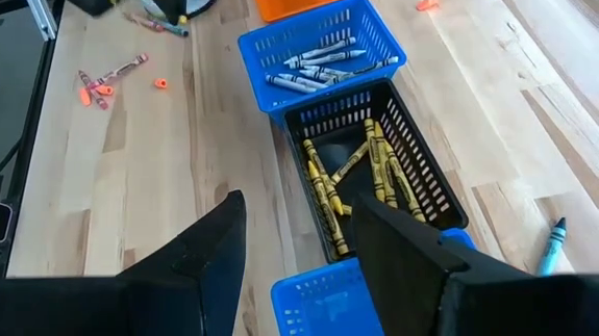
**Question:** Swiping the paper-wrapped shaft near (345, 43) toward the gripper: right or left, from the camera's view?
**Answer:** Left.

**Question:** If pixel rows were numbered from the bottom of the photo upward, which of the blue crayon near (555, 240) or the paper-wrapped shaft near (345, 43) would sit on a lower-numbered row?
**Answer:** The blue crayon.

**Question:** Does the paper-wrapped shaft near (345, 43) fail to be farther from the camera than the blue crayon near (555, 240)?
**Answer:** No.

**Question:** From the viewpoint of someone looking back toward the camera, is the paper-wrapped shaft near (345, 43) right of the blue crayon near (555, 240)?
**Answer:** Yes.

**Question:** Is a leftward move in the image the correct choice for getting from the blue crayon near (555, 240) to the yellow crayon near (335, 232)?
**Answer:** Yes.

